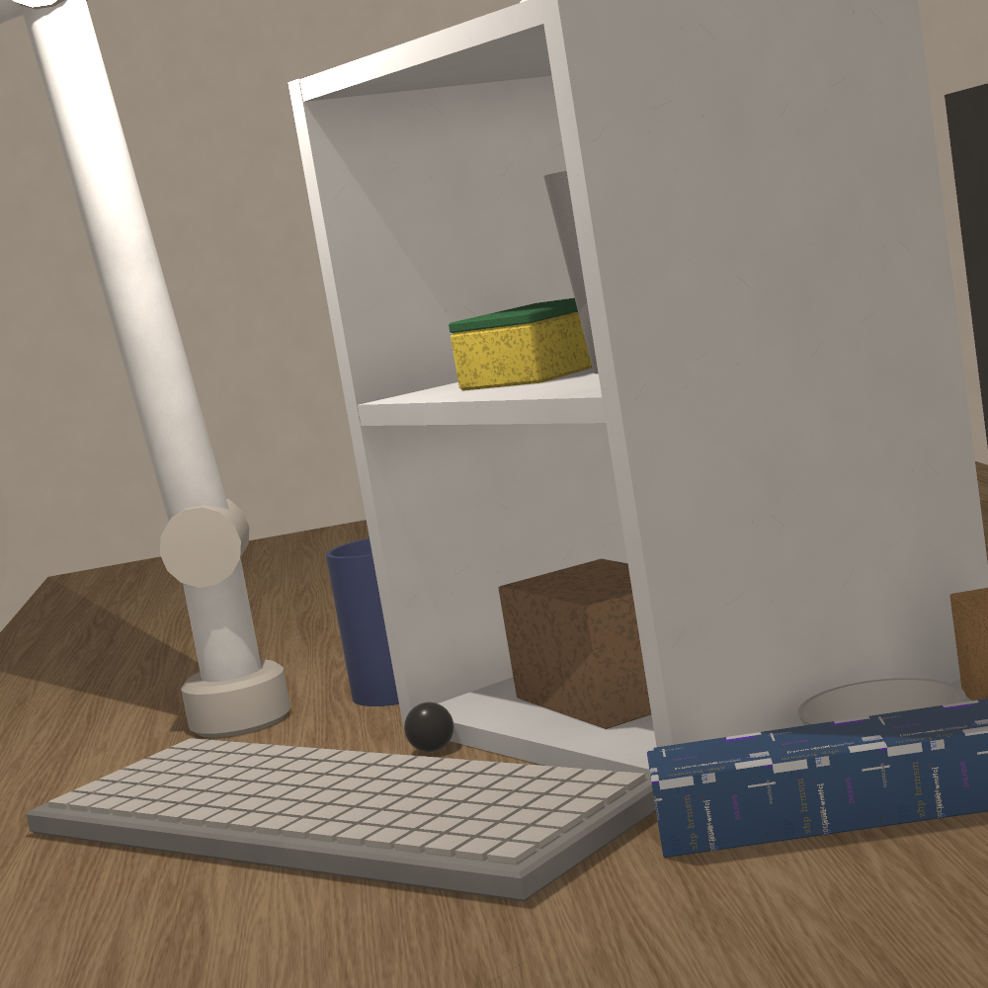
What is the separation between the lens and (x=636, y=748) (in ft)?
2.999

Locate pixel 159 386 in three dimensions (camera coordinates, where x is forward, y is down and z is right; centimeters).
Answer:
(110.1, -6.9, -21.5)

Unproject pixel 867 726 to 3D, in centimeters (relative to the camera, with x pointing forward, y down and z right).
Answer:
(80.8, 11.0, 17.7)

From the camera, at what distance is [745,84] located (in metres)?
0.873

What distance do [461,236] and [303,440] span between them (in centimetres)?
245.4

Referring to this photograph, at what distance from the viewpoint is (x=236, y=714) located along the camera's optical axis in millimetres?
1119

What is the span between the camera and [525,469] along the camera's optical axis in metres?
1.104

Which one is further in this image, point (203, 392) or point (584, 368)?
point (203, 392)

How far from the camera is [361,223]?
1027 mm

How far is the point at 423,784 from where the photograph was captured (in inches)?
35.39

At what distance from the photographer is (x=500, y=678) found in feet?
3.598

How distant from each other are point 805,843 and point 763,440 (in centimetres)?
21.6

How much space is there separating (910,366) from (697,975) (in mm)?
415

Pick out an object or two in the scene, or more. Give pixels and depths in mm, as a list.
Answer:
- keyboard [359, 813]: 870 mm
- sponge [520, 346]: 972 mm

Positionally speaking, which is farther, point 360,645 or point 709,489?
point 360,645

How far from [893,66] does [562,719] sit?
1.346 feet

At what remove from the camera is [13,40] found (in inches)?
132.44

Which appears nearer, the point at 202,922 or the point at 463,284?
the point at 202,922
